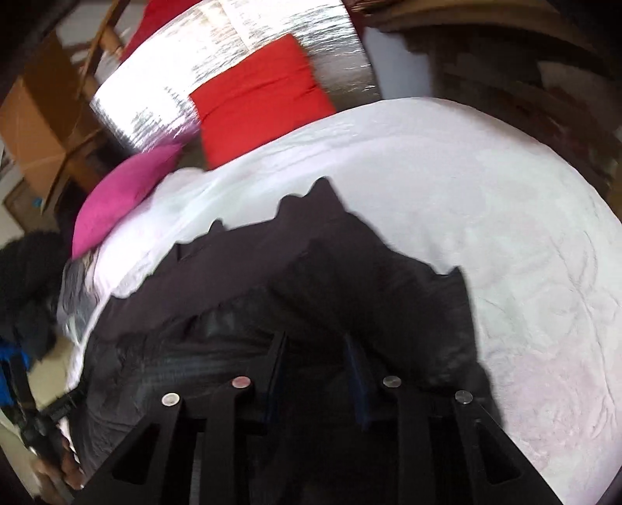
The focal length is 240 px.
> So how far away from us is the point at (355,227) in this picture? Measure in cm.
Estimated at 16.3 centimetres.
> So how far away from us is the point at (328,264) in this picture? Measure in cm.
Estimated at 15.2 centimetres.
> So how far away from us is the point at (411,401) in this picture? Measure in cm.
Estimated at 7.0 centimetres.
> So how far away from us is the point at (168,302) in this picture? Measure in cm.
Estimated at 19.5 centimetres.
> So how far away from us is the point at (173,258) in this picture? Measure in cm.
Estimated at 29.8 centimetres.
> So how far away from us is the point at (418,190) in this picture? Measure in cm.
Estimated at 22.0 centimetres.
